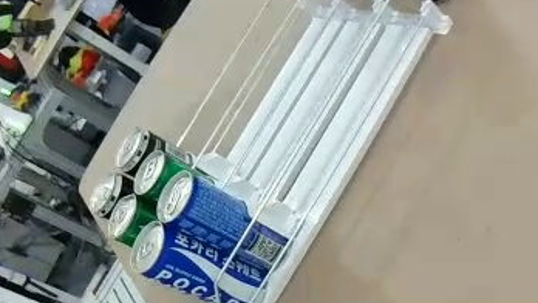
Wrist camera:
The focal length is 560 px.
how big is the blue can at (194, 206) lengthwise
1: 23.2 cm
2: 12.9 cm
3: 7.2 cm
2
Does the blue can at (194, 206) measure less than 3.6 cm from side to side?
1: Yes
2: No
2
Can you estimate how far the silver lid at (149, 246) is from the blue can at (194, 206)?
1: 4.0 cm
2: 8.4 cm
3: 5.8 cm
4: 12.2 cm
3
